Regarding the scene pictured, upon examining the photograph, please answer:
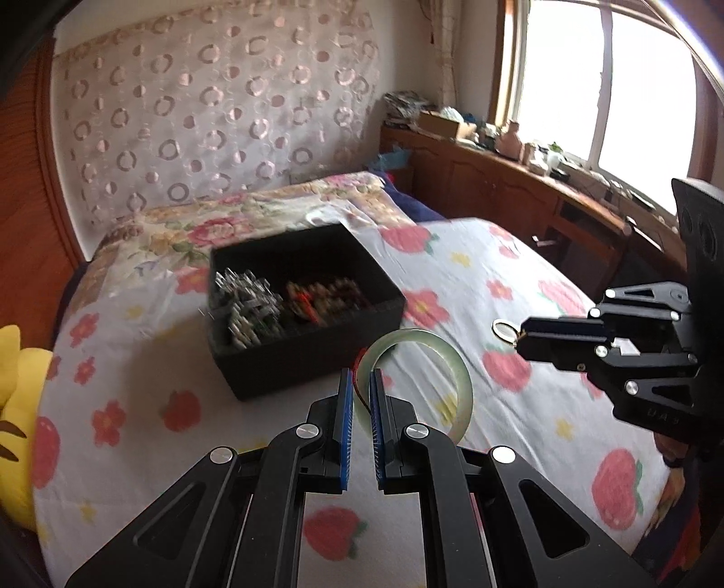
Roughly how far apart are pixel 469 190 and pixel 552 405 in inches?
60.31

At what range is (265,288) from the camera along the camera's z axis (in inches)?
9.09

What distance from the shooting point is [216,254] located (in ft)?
0.722

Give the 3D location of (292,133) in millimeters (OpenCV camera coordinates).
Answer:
(-483, -1228, 1646)

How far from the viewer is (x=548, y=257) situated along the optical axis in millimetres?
938

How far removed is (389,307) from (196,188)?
6.497ft

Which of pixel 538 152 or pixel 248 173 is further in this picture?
pixel 248 173

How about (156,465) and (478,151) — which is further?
(478,151)

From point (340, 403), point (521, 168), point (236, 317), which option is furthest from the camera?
point (521, 168)

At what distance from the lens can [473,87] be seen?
1.420m

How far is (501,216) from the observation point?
51.04 inches

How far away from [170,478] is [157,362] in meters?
0.106

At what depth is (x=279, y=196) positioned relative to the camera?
1.149 meters

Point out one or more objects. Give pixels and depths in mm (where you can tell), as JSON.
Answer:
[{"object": "pale green jade bangle", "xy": [459, 385]}, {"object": "window", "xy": [562, 83]}, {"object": "black open box", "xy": [317, 348], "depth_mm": 173}, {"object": "yellow plush toy", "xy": [14, 389]}, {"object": "small gold ring", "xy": [505, 329]}]

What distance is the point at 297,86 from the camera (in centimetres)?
141.1

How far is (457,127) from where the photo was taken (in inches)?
53.54

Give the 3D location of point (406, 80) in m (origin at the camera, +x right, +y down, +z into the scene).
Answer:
(0.366, -1.843, 1.676)

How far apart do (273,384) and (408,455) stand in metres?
0.130
